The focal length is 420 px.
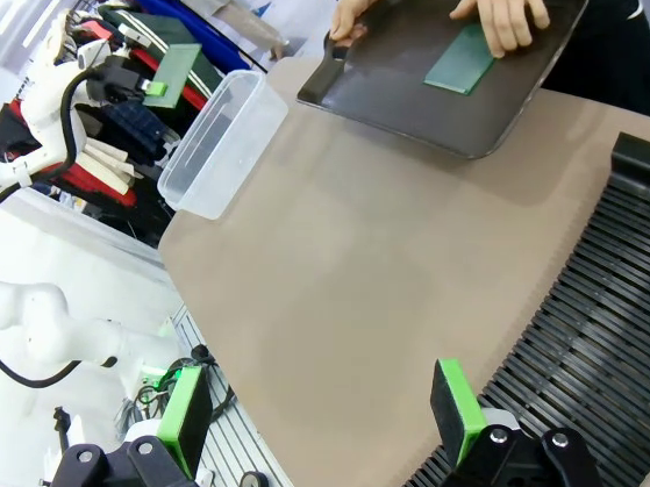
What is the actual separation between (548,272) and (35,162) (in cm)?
82.2

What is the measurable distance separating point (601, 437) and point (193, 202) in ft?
2.538

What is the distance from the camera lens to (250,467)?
721 mm

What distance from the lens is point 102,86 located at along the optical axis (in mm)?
656

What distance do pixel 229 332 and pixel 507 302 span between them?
46.4 centimetres

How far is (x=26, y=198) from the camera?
56.80 inches

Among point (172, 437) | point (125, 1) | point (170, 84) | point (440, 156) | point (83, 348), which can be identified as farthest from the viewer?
point (125, 1)

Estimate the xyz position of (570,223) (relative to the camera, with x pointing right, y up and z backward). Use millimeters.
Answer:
(255, 22, -386)

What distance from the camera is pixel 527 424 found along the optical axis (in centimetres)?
31.8

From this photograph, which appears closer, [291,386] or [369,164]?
[291,386]

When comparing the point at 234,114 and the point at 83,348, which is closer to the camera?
the point at 83,348

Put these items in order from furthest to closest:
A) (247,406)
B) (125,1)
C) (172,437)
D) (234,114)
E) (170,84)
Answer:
(125,1)
(234,114)
(170,84)
(247,406)
(172,437)

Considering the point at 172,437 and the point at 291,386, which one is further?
the point at 291,386

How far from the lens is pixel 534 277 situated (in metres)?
0.392

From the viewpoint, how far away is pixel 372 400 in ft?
1.514

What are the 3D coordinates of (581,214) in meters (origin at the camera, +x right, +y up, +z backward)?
(0.266, 0.031, -0.379)

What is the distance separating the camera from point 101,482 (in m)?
0.080

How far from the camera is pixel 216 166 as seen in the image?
2.635 ft

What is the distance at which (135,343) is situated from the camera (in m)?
0.916

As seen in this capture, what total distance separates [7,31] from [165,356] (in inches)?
171.56

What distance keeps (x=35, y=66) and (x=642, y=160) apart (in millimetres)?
1769

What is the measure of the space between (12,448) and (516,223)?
2.102 metres

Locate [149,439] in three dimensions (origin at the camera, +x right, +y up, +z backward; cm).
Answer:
(-4.5, -5.0, -9.3)
